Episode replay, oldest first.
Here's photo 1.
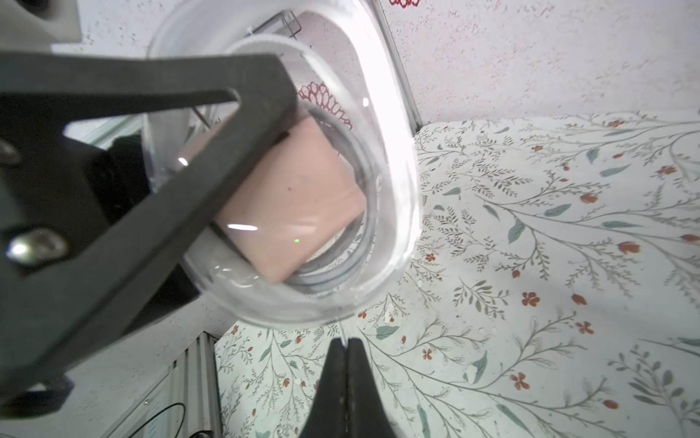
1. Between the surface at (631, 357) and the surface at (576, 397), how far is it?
5.4 cm
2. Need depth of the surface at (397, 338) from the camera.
31.2 cm
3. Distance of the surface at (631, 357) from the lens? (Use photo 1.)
20.0 cm
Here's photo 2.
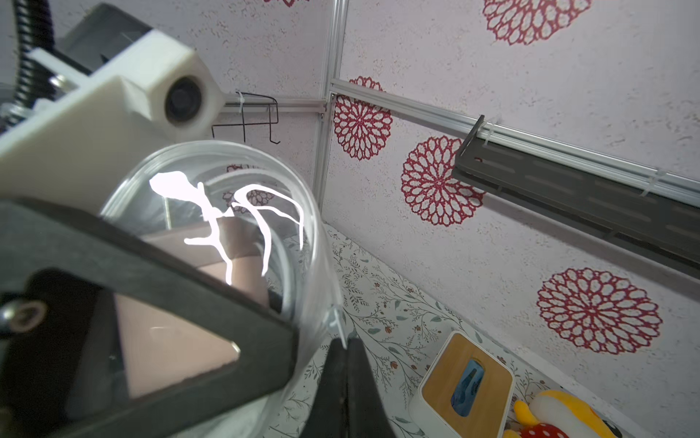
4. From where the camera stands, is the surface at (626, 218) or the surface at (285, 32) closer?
the surface at (626, 218)
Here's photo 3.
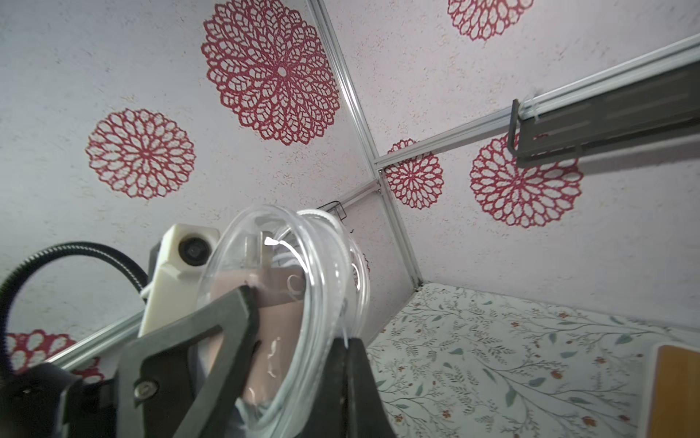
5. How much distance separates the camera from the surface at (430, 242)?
80.3 cm
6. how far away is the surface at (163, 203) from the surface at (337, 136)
48.4 cm
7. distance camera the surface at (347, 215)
76.7 cm
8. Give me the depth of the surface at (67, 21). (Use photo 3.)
43.8 cm
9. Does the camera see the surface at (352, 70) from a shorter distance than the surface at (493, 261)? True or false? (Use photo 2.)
false
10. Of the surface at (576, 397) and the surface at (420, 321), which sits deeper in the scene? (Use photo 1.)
the surface at (420, 321)
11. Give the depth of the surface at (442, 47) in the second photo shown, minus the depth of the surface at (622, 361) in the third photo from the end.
31.9 cm
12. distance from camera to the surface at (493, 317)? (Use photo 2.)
61.8 cm
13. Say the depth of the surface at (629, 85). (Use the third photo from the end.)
36.6 cm
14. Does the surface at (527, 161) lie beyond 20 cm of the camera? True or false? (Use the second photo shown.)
true
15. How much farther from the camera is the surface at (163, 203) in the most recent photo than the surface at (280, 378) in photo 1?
14.2 cm
